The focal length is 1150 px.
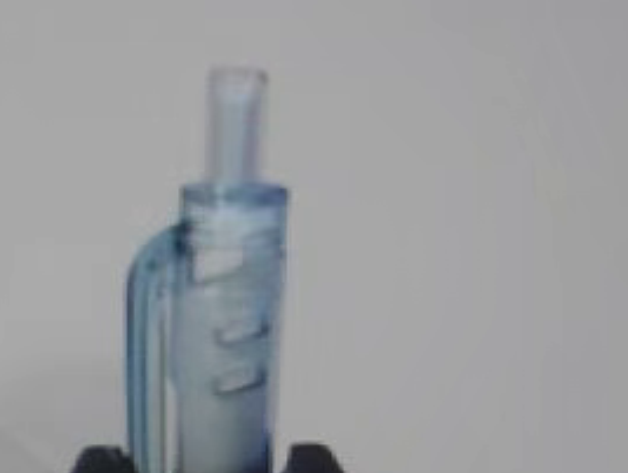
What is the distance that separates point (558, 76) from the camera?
2.381ft

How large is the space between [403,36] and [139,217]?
23.1cm

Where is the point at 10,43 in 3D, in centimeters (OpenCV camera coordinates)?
(-19.0, -12.1, 71.2)

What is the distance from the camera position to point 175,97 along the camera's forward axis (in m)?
0.687

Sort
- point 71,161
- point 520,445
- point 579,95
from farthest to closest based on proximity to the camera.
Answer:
point 579,95
point 71,161
point 520,445

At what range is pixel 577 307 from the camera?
59.2 centimetres

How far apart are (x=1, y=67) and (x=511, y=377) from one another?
1.177 ft

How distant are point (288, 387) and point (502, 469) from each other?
0.102m

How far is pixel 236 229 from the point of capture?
0.109m

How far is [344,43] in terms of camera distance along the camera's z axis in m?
0.737

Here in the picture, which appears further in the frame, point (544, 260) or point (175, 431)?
point (544, 260)

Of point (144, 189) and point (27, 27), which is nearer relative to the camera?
point (144, 189)

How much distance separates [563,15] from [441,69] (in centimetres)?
10.5

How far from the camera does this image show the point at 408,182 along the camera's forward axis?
0.649 metres

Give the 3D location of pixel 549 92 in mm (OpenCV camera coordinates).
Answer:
(141, -87, 714)

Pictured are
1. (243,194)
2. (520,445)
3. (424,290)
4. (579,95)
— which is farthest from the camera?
(579,95)

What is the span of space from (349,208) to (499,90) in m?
0.143

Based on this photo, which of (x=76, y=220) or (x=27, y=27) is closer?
(x=76, y=220)

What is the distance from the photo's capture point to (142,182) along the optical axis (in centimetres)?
63.2

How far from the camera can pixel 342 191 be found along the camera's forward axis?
0.640 meters

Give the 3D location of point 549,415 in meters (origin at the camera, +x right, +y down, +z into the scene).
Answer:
(0.107, 0.082, 0.544)

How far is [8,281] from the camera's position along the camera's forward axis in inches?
22.59

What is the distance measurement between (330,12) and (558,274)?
0.823ft
